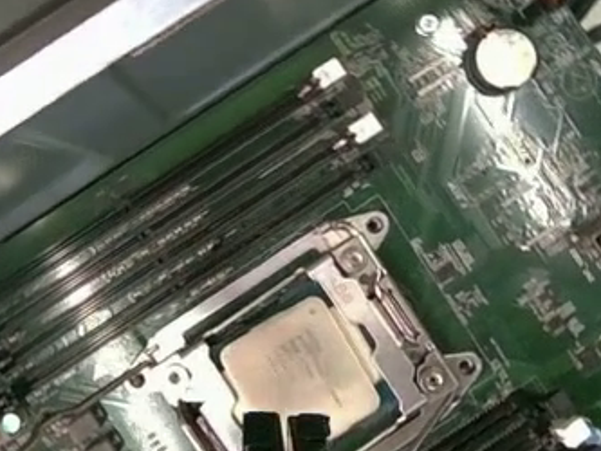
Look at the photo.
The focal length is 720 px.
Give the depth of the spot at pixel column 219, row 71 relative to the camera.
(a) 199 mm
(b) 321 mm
(a) 199 mm
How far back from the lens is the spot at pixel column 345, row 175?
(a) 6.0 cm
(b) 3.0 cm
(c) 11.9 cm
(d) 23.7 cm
(d) 23.7 cm
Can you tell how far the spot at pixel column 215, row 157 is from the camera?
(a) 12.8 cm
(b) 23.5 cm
(b) 23.5 cm
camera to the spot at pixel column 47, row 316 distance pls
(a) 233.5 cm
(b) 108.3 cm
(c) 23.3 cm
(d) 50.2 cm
(c) 23.3 cm
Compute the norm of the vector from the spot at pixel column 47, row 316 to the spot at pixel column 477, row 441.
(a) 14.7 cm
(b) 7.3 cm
(a) 14.7 cm
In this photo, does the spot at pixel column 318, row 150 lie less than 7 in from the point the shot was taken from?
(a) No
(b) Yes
(a) No
